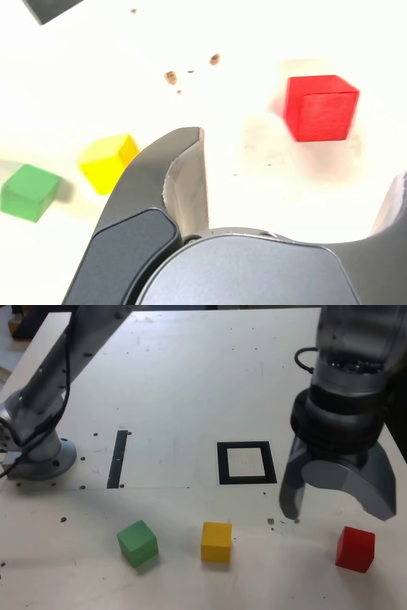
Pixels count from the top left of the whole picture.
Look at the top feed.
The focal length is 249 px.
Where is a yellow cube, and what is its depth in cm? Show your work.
Pixel: (107, 161)
Opposite edges: (89, 182), (124, 133)
Apparent size = sqrt((124 - 89)^2 + (182 - 133)^2) = 60 px
True size ≈ 5.6 cm
Depth = focal length * true size / apparent size = 249 * 5.6 / 60 = 23.2 cm
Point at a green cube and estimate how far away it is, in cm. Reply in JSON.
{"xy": [29, 192], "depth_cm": 24.9}
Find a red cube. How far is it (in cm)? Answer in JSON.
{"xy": [319, 107], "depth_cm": 17.2}
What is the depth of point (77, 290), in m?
0.057
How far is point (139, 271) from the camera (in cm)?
5.9
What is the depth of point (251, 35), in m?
0.191
